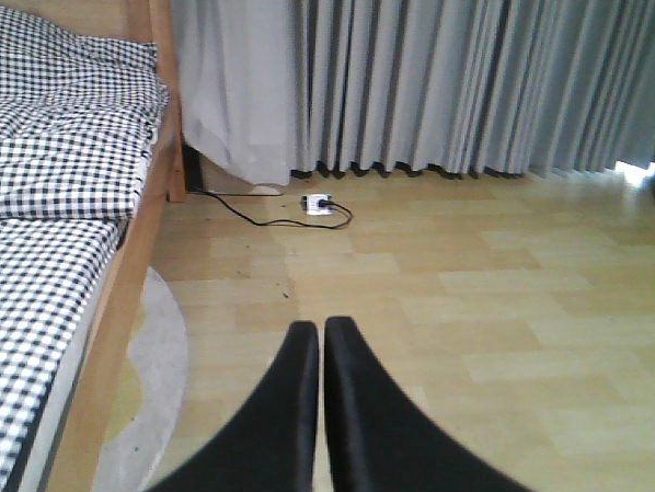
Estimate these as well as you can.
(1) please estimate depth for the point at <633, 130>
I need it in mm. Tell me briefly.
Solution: The point at <633, 130> has a depth from the camera of 2466mm.
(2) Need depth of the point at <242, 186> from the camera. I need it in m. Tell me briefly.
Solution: The range from the camera to the point at <242, 186> is 2.16m.
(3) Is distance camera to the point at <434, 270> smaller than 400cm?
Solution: yes
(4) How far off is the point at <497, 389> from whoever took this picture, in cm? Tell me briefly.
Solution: The distance between the lens and the point at <497, 389> is 139cm.
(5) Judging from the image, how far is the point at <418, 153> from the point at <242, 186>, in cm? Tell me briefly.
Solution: The distance of the point at <418, 153> from the point at <242, 186> is about 78cm.
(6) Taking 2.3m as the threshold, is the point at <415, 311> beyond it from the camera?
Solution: no
